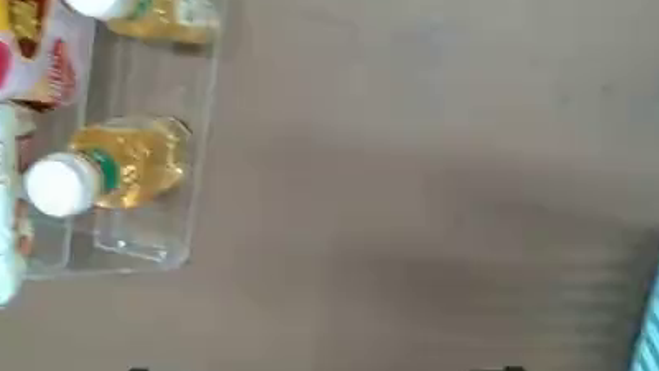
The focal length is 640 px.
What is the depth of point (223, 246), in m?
0.581
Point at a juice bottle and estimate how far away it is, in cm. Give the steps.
Position in the image: (121, 162)
Endpoints: (103, 124), (114, 207)
Apparent size = sqrt((114 - 103)^2 + (207 - 124)^2) = 84 px
Physical size: about 6.4 cm
Depth = focal length * physical size / apparent size = 640 * 6.4 / 84 = 48.8 cm
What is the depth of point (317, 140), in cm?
55.4
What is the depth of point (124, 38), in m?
0.555
